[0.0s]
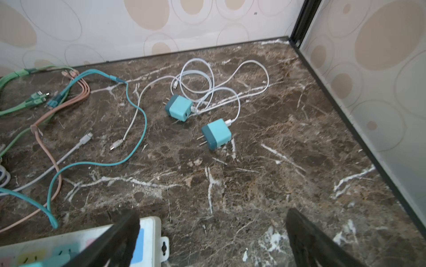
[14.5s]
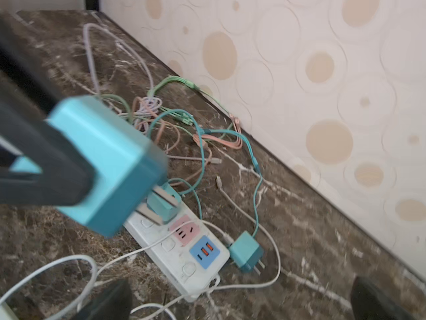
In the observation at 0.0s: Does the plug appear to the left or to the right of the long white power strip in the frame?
right
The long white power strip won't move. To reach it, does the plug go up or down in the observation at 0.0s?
down
